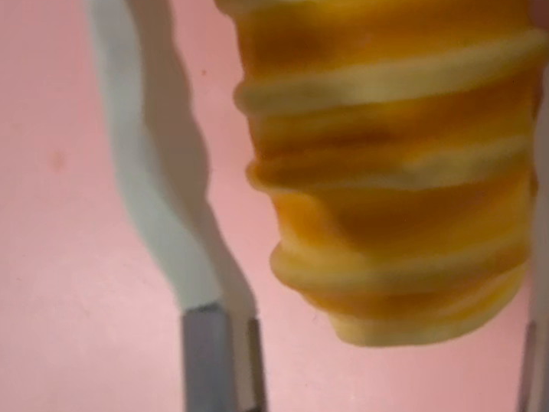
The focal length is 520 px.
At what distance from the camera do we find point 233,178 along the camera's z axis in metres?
0.143

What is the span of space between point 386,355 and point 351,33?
0.092 meters

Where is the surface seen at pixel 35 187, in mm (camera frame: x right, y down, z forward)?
(-61, -4, 155)

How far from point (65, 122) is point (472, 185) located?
0.106 m

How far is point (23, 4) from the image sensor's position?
14.3 centimetres

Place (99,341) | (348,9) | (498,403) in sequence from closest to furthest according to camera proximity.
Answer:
1. (348,9)
2. (498,403)
3. (99,341)

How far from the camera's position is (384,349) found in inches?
5.77

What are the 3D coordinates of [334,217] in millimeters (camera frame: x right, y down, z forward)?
(13, 2, 103)

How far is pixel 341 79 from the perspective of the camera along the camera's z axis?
0.092 m

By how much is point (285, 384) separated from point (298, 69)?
0.311ft

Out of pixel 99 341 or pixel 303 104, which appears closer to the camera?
pixel 303 104

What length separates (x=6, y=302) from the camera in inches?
6.60

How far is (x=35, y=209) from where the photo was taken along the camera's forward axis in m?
0.157

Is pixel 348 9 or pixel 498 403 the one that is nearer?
pixel 348 9

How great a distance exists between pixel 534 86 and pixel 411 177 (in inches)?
1.16

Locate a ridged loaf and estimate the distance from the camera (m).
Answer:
[383, 99], 0.091 m

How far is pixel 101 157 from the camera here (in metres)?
0.149

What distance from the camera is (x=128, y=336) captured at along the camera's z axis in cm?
16.2
